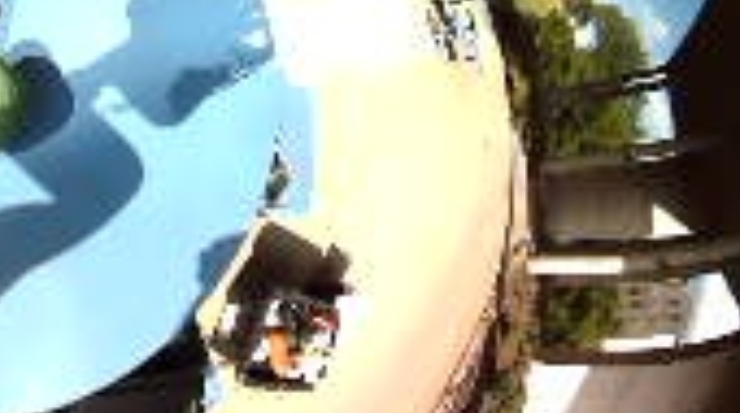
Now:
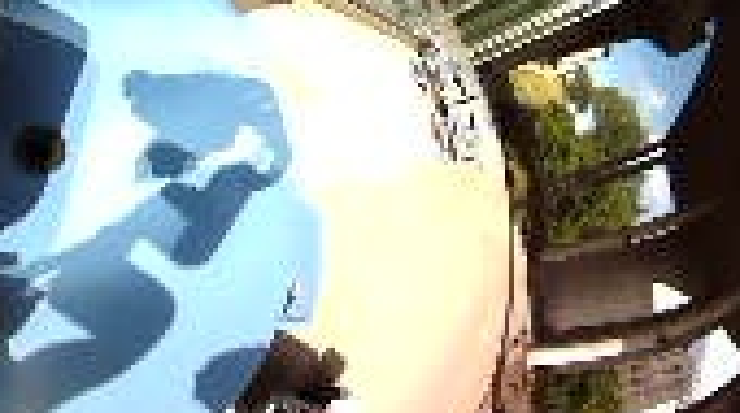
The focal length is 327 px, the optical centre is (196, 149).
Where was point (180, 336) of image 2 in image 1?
[149, 199]
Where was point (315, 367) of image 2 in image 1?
[318, 263]
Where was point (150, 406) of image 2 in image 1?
[123, 278]
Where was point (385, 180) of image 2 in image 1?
[381, 75]
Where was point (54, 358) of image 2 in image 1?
[6, 225]
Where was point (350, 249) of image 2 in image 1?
[347, 143]
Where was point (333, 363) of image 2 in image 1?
[336, 259]
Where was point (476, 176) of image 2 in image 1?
[476, 78]
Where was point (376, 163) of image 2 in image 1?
[371, 57]
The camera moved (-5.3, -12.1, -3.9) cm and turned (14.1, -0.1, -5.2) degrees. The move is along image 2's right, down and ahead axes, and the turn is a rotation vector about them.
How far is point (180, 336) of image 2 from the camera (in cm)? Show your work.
In image 1: (149, 199)
Lens distortion: too large to triangulate
Estimated depth ≈ 47.6 cm
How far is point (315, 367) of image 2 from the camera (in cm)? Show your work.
In image 1: (318, 263)
Lens distortion: too large to triangulate
Estimated depth ≈ 153.5 cm
